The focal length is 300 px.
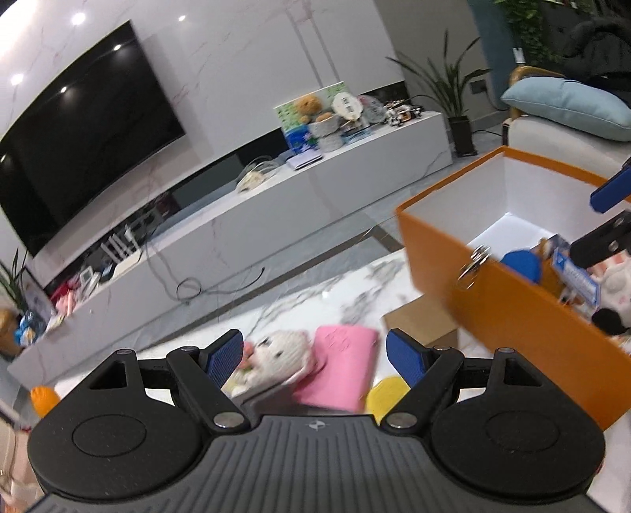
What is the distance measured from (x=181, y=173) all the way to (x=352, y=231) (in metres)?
0.858

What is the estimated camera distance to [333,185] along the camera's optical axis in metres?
1.265

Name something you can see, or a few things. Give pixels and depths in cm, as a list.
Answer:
- pink pouch [343, 367]: 26.7 cm
- marble table [299, 304]: 39.1 cm
- yellow mini backpack [384, 395]: 22.8 cm
- white plush mouse [275, 359]: 26.6 cm

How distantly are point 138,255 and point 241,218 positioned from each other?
1.790 ft

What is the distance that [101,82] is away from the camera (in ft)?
2.760

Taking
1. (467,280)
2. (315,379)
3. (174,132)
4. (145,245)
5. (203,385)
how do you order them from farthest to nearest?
1. (145,245)
2. (174,132)
3. (315,379)
4. (467,280)
5. (203,385)

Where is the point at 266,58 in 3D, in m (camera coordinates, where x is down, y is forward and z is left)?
(-0.965, 1.116, 0.238)

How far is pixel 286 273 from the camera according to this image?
1.191m

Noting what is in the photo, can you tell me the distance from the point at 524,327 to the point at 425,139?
134.4 centimetres

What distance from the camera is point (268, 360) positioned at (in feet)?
0.867

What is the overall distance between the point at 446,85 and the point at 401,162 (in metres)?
0.532

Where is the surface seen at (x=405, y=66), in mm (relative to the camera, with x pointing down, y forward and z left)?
(-1022, 1219, -452)

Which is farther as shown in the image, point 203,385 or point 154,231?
point 154,231

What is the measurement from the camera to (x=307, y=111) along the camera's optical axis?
4.015ft

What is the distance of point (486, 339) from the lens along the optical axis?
228mm

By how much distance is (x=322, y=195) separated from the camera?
1.274m

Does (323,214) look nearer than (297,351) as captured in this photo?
No

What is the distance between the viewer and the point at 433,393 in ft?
0.229
